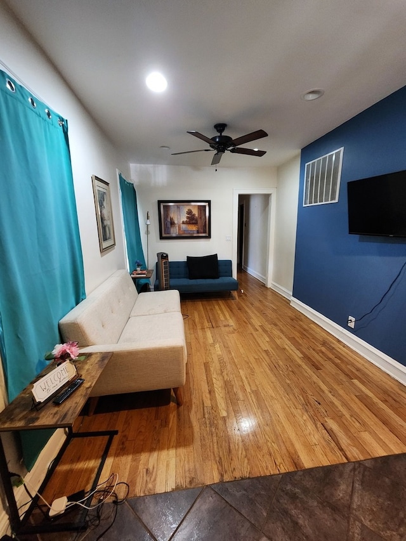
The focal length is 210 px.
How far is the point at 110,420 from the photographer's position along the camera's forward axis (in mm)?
1607

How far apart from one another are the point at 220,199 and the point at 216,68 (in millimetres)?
2843

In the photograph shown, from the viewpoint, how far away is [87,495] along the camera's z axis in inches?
45.0

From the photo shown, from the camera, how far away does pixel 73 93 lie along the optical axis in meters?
1.89

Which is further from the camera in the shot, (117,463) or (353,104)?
(353,104)

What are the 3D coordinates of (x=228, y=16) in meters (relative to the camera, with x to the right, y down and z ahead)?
(0.15, -1.47, 1.21)

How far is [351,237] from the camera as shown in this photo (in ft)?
8.12

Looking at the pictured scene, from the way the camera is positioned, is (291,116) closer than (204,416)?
No

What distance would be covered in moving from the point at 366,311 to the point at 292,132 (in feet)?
7.88

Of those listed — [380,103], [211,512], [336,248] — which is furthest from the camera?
[336,248]

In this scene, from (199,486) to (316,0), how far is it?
2.76 metres

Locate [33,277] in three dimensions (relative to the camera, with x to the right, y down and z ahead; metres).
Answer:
(-0.97, 0.04, 1.20)

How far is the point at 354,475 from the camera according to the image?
1.23 m

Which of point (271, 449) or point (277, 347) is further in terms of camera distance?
point (277, 347)

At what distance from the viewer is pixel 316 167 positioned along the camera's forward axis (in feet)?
10.1

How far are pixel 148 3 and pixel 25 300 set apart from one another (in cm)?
173

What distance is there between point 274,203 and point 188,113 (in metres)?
2.86

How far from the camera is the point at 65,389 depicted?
108 cm

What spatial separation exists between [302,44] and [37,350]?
8.36ft

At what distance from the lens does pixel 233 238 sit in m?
4.63

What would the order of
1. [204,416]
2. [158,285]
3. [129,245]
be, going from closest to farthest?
[204,416] < [129,245] < [158,285]

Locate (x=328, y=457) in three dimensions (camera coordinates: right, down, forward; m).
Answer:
(0.80, 1.20, 1.33)

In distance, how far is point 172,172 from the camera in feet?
13.9
